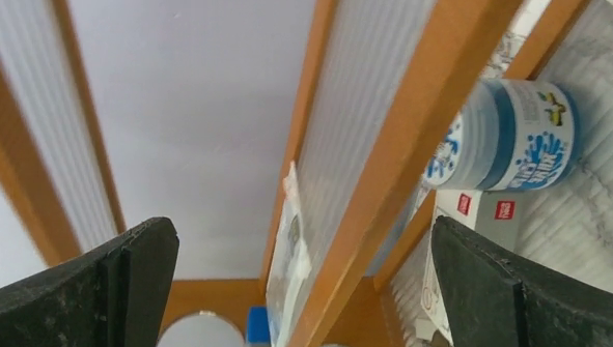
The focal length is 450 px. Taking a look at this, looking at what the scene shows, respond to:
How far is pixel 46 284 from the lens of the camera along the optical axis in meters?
0.090

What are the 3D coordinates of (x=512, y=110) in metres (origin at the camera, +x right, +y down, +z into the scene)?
(0.108, -0.033, 0.231)

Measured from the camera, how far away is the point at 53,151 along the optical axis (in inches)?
8.56

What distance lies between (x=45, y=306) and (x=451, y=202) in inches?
10.43

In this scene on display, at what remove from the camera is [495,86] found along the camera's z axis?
0.238 metres

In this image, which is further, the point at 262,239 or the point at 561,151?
the point at 262,239

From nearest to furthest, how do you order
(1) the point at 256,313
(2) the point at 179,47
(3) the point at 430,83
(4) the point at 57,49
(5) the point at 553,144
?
(3) the point at 430,83
(4) the point at 57,49
(5) the point at 553,144
(2) the point at 179,47
(1) the point at 256,313

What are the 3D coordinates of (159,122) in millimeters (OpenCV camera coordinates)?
(-150, -52, 461)

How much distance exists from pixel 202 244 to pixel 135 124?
6.78 inches

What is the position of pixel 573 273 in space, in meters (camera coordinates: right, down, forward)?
(0.158, 0.060, 0.261)

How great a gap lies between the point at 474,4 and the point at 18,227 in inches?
21.80

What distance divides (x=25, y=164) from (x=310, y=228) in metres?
0.139

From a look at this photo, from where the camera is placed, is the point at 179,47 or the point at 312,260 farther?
the point at 179,47

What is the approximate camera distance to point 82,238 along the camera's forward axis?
0.264 m

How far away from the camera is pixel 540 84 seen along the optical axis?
24.8cm

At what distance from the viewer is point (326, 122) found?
23.5 centimetres

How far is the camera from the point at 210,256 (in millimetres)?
565

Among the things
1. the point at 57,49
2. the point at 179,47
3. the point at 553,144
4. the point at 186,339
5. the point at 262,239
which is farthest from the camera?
the point at 186,339

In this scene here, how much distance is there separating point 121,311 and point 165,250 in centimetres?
3.1

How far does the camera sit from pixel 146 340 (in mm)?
124

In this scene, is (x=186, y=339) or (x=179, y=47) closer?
(x=179, y=47)

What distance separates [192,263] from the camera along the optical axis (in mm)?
567

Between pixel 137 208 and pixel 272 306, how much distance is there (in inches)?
8.66
